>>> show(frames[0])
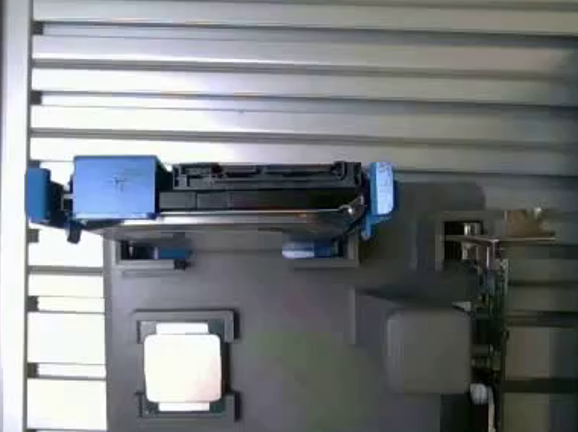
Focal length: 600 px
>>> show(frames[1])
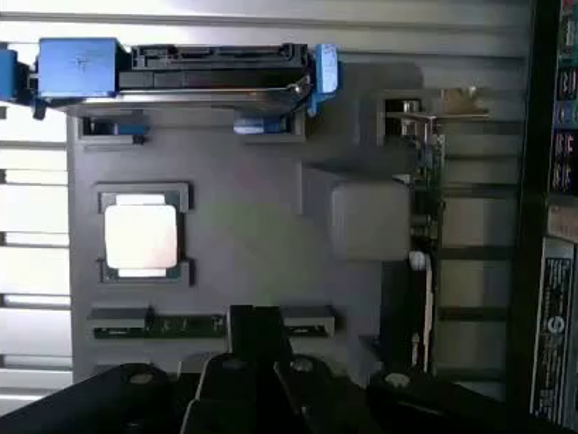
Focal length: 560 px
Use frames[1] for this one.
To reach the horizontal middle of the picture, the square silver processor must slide right.
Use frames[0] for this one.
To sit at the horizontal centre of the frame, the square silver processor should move right.
